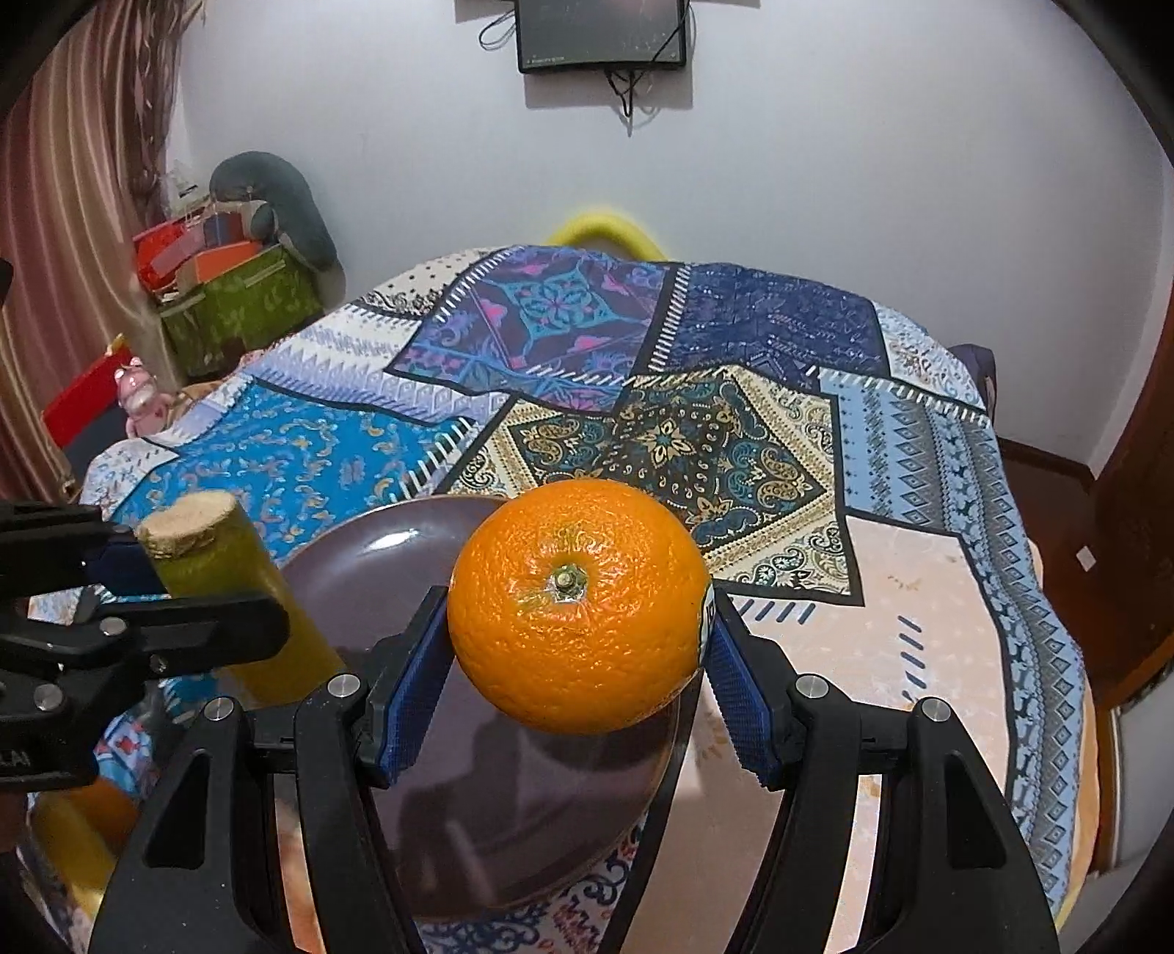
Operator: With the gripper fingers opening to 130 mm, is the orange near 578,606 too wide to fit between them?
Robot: No
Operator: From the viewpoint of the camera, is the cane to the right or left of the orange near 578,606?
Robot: left
